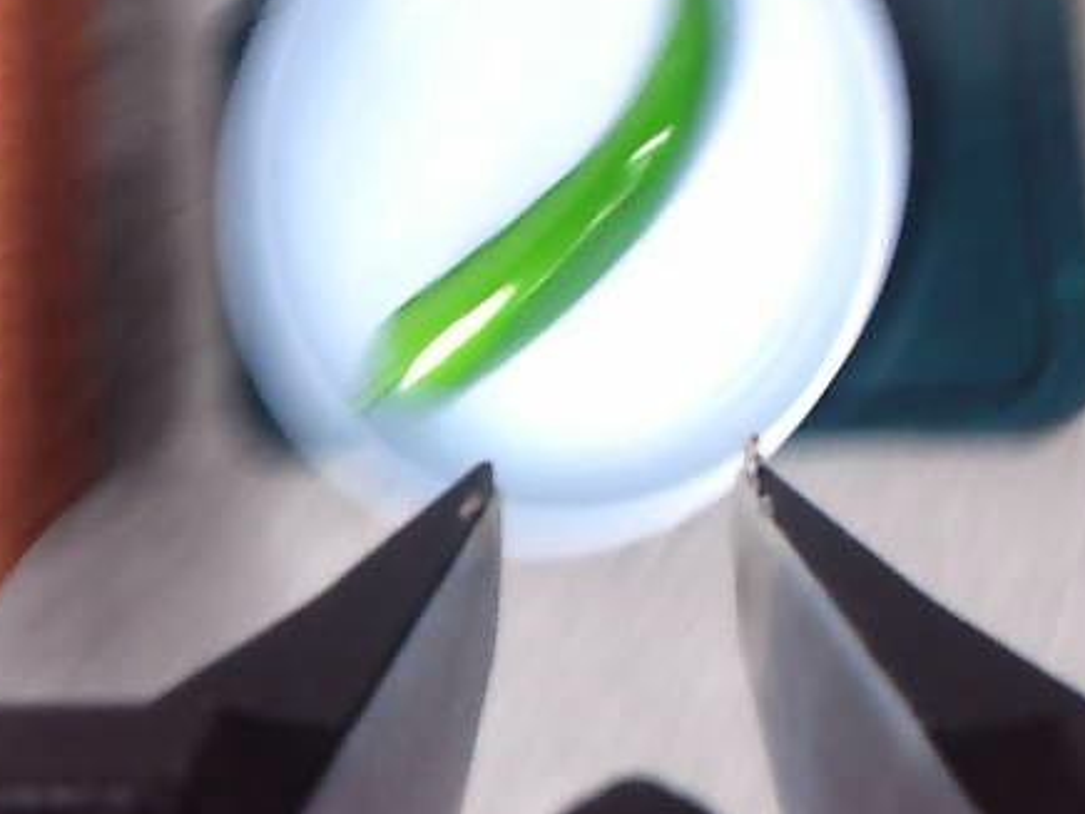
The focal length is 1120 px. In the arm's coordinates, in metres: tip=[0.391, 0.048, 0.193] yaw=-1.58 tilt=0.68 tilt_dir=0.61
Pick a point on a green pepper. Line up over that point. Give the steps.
Green pepper: pixel (536, 267)
Where the gripper would land: (921, 503)
Gap right in the image ≈ -0.091 m
Gap up in the image ≈ 0.060 m
Image right, in the arm's axes = (cos(yaw), sin(yaw)) = (cos(-1.58), sin(-1.58)) = (-0.009, -1.000)
Image up, in the arm's axes = (-sin(yaw), cos(yaw)) = (1.000, -0.009)
Move = gap right · image right + gap up · image up = -0.091 · (-0.009, -1.000) + 0.060 · (1.000, -0.009) = (0.061, 0.090) m
Goal = tip + move = (0.391, 0.048) + (0.061, 0.090) = (0.452, 0.138) m
Distance to move = √(0.061² + 0.090²) = 0.109 m
Lined up before moving (within 0.02 m)? 0.109 ≥ 0.02, so no
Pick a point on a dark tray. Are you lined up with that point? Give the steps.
Dark tray: pixel (984, 339)
Where the gripper would land: (921, 503)
Gap right in the image ≈ 0.018 m
Gap up in the image ≈ 0.040 m
Image right, in the arm's axes = (cos(yaw), sin(yaw)) = (cos(-1.58), sin(-1.58)) = (-0.009, -1.000)
Image up, in the arm's axes = (-sin(yaw), cos(yaw)) = (1.000, -0.009)
Move = gap right · image right + gap up · image up = 0.018 · (-0.009, -1.000) + 0.040 · (1.000, -0.009) = (0.040, -0.018) m
Goal = tip + move = (0.391, 0.048) + (0.040, -0.018) = (0.431, 0.030) m
Distance to move = √(0.040² + (-0.018)²) = 0.044 m
Lined up (within 0.02 m)? 0.044 ≥ 0.02, so no
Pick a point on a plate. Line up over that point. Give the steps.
Plate: pixel (464, 28)
Where the gripper would land: (921, 503)
Gap right in the image ≈ -0.125 m
Gap up in the image ≈ 0.139 m
Image right, in the arm's axes = (cos(yaw), sin(yaw)) = (cos(-1.58), sin(-1.58)) = (-0.009, -1.000)
Image up, in the arm's axes = (-sin(yaw), cos(yaw)) = (1.000, -0.009)
Move = gap right · image right + gap up · image up = -0.125 · (-0.009, -1.000) + 0.139 · (1.000, -0.009) = (0.140, 0.124) m
Goal = tip + move = (0.391, 0.048) + (0.140, 0.124) = (0.531, 0.172) m
Distance to move = √(0.140² + 0.124²) = 0.187 m
Lined up before moving (within 0.02 m)? 0.187 ≥ 0.02, so no
